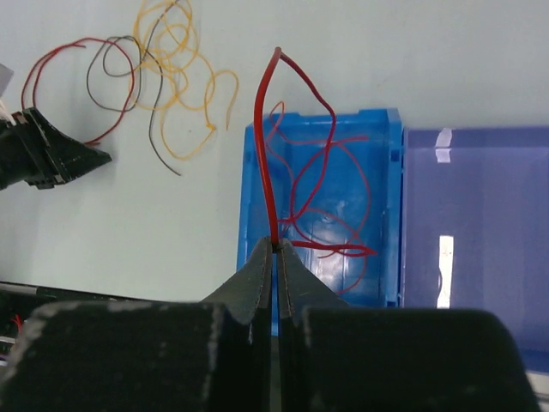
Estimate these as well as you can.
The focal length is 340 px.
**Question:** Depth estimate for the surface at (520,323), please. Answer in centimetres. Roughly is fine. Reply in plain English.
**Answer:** Depth: 36 centimetres.

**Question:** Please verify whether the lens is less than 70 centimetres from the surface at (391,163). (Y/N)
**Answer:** Y

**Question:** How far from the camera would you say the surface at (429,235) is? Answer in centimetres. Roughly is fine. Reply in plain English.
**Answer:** Roughly 39 centimetres.

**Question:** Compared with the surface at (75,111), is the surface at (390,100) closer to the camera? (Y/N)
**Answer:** Y

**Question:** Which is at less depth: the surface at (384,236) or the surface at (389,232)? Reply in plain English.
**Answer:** I'd say the surface at (389,232).

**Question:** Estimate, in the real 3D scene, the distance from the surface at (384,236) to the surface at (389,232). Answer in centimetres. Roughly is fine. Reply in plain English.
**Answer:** 5 centimetres or so.

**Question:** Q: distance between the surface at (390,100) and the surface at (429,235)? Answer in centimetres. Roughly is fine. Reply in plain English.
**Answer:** That's roughly 17 centimetres.

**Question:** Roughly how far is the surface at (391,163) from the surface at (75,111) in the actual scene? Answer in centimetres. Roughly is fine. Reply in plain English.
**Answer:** It's about 52 centimetres.

